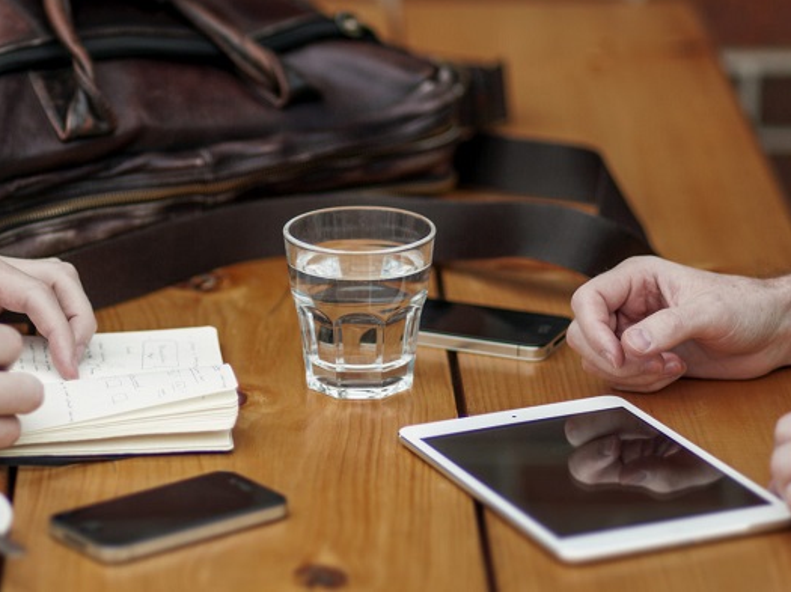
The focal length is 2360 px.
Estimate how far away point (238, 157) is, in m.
1.509
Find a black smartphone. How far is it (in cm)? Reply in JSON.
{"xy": [166, 517], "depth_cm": 111.6}
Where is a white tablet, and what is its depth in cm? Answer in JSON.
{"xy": [594, 478], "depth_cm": 115.8}
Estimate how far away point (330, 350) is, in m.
1.283
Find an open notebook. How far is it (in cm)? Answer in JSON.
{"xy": [130, 396], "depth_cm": 120.4}
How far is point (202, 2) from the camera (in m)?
1.570
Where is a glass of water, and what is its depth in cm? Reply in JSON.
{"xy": [359, 296], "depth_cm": 126.3}
